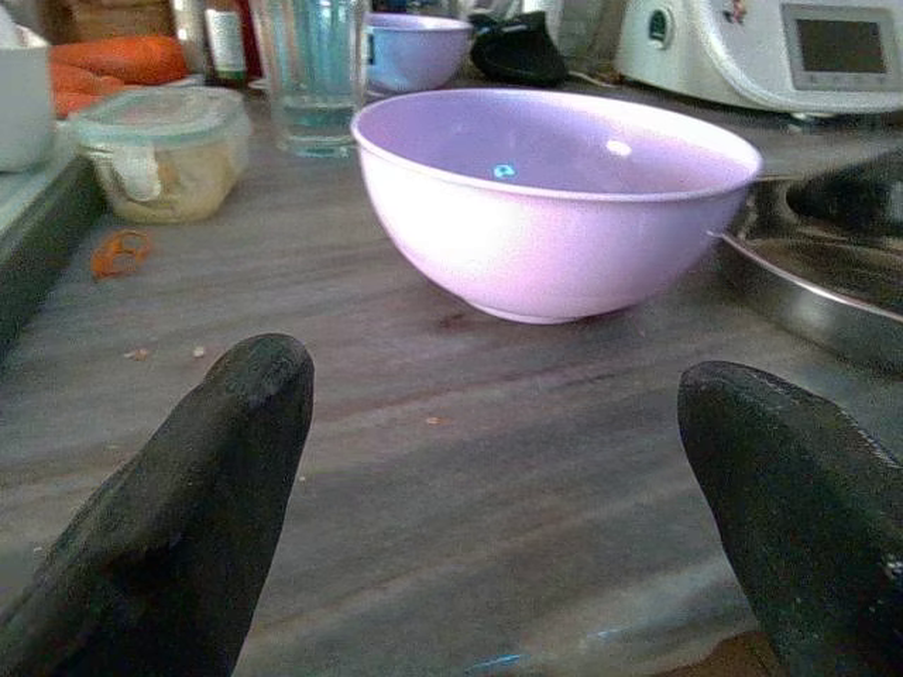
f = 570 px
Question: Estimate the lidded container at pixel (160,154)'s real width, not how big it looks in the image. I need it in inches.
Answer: 2.8

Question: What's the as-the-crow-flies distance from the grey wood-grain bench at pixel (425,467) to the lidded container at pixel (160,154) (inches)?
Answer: 7.5

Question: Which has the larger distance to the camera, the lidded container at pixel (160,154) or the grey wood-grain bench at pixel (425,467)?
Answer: lidded container

